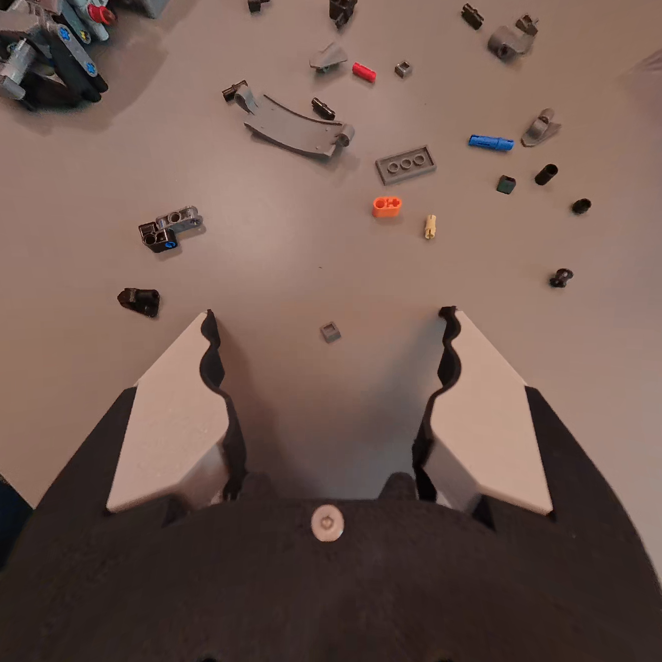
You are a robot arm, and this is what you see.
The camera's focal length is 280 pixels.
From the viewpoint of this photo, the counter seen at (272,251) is 155 mm away.
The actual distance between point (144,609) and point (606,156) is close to 265 mm.
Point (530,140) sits 163 mm from the camera.
